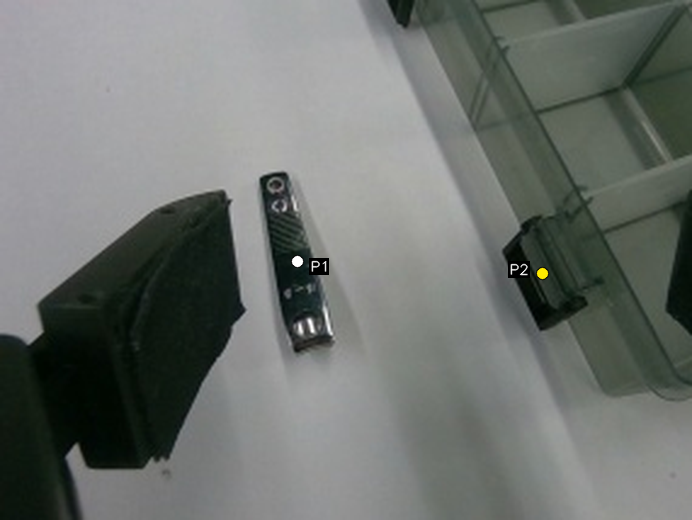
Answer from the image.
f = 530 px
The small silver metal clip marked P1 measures 11 millimetres across.
